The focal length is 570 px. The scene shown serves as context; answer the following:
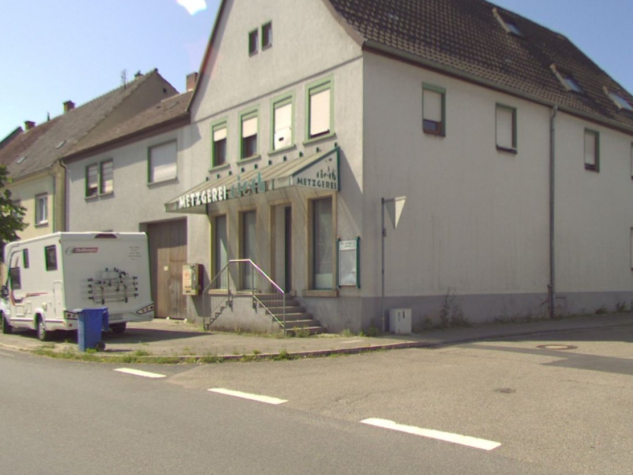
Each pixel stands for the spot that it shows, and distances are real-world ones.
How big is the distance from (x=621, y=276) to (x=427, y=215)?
9846 mm

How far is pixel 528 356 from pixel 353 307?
4.87m

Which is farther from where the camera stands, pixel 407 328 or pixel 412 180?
pixel 412 180

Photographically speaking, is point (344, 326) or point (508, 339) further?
point (344, 326)

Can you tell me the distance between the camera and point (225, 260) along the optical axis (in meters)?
19.3

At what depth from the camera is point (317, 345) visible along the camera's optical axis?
12061 mm

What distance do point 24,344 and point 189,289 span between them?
5.17 m

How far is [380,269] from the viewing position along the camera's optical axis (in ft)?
45.5

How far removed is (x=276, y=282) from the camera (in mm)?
16561

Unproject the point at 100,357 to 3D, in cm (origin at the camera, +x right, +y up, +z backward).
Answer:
(-415, -227, -1139)

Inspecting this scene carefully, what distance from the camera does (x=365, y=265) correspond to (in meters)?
13.7

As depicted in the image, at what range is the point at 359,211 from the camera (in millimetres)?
13826

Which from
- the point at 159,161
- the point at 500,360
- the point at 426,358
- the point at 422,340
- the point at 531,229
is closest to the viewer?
the point at 500,360

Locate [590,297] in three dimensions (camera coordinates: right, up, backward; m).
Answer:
(9.46, -1.97, -18.68)

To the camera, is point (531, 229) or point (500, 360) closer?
point (500, 360)

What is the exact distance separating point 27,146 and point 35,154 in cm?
638

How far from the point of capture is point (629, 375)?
7805 mm

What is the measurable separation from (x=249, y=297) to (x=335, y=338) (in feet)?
9.18

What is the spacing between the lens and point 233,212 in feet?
59.7

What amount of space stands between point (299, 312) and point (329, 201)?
9.67 feet

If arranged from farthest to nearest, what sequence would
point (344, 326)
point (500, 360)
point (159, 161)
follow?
1. point (159, 161)
2. point (344, 326)
3. point (500, 360)

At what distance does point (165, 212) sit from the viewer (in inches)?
851

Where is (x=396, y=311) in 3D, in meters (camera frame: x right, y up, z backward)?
(1.97, -1.76, -13.71)
